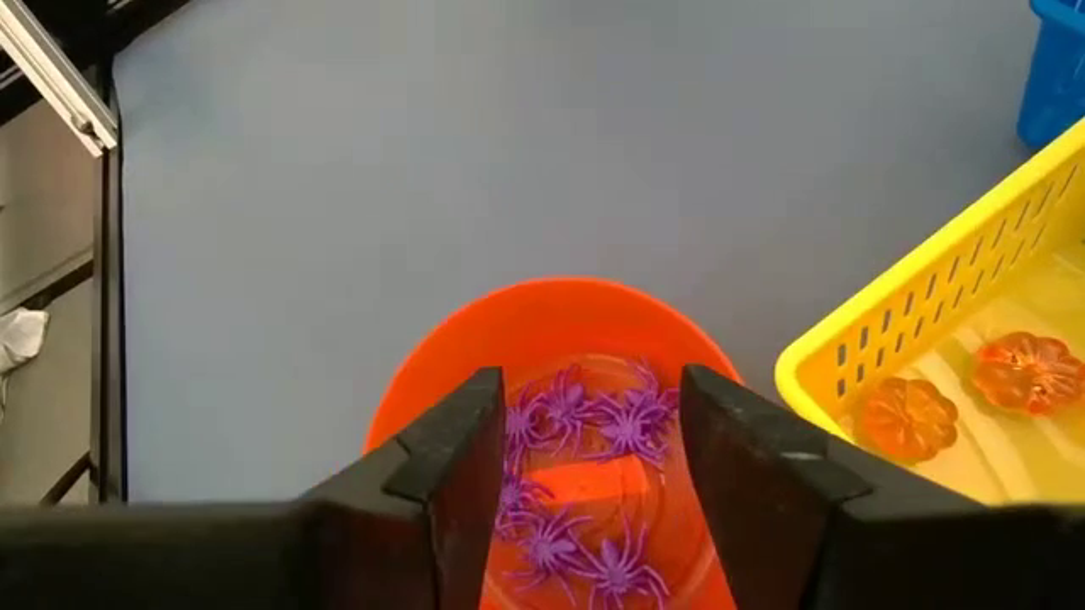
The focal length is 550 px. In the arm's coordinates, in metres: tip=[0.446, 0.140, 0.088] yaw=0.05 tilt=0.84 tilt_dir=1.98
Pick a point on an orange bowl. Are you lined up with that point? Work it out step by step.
Orange bowl: at (445, 366)
Going straight down, the gripper lands at: (663, 458)
Offset right in the picture ≈ -0.065 m
Offset up in the picture ≈ 0.029 m
Picture right, in the arm's axes = (cos(yaw), sin(yaw)) = (cos(0.05), sin(0.05)) = (0.999, 0.050)
Picture up, in the arm's axes = (-sin(yaw), cos(yaw)) = (-0.050, 0.999)
Move = offset right · picture right + offset up · picture up = -0.065 · (0.999, 0.050) + 0.029 · (-0.050, 0.999) = (-0.066, 0.026) m
Target = tip + move = (0.446, 0.140) + (-0.066, 0.026) = (0.380, 0.166) m
Length of the move = √((-0.066)² + 0.026²) = 0.071 m
Lined up (within 0.02 m)? 0.071 ≥ 0.02, so no
